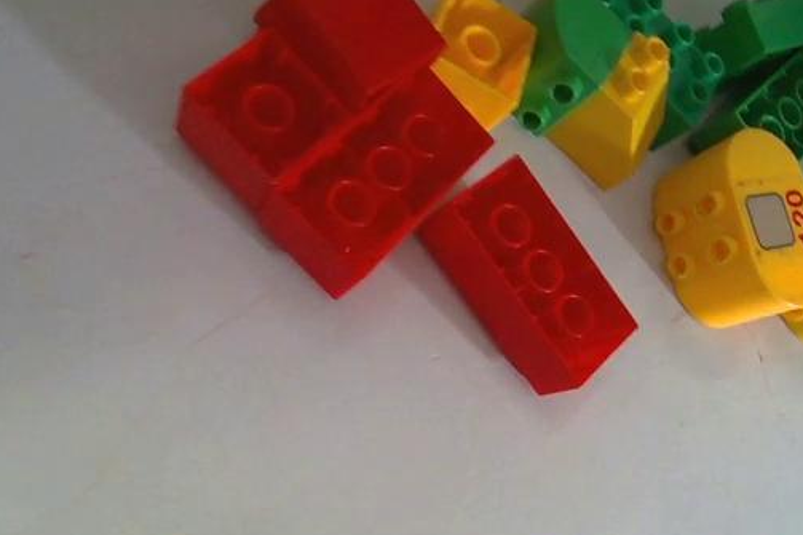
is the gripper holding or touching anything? No gripper is visible in the photo, so I can't see it holding or touching anything.
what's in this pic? Red, yellow and green toy building bricks lie on a pale surface, grouped toward the top and right of the frame.
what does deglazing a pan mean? Loosening browned bits with liquid
Edge to edge, how wide is the loose red bricks located at (x=367, y=181)? 31 millimetres
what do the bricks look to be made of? They look like molded plastic.
Need to know how long the loose red bricks located at (x=367, y=181) is before moving on. 65 millimetres
